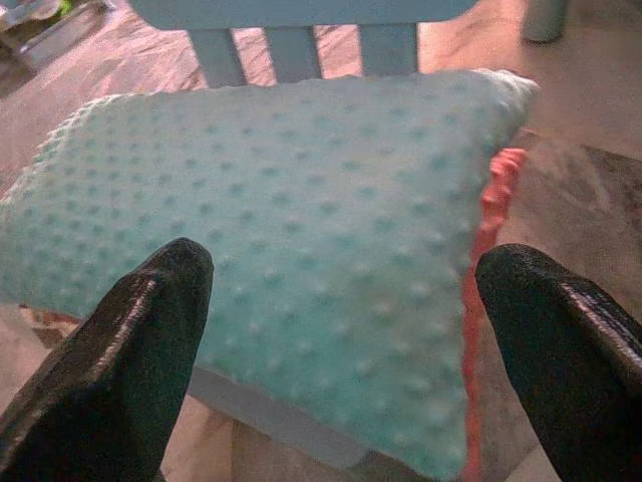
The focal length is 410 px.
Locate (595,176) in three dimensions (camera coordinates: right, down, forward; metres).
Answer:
(0.508, -0.105, 0.755)

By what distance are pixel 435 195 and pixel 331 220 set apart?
0.06m

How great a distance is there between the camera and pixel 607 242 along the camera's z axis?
2.204 feet

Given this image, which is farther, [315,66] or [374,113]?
[315,66]

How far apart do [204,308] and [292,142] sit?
168 millimetres

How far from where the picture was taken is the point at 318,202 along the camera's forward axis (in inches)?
8.57

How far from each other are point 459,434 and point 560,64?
938 millimetres

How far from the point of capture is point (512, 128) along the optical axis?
0.26 metres

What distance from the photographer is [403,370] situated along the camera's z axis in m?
0.19

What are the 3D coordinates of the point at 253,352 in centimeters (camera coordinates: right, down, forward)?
(-3.7, 6.3, 21.5)

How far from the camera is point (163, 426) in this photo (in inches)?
2.88

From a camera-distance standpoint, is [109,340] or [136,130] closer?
[109,340]

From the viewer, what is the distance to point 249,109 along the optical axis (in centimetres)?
28.4

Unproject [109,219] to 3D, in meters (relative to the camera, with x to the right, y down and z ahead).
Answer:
(-0.144, -0.009, 0.275)

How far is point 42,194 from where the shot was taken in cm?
32.4

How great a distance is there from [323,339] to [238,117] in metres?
0.17

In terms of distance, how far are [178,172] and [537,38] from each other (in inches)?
37.66

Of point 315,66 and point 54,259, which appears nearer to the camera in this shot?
point 54,259

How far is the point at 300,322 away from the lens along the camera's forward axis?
200mm

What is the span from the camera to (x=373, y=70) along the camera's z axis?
357 mm

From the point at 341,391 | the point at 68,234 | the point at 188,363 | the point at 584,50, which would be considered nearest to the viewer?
the point at 188,363

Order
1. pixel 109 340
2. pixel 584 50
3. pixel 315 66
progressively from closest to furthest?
pixel 109 340
pixel 315 66
pixel 584 50

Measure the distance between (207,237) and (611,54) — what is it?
0.99 metres
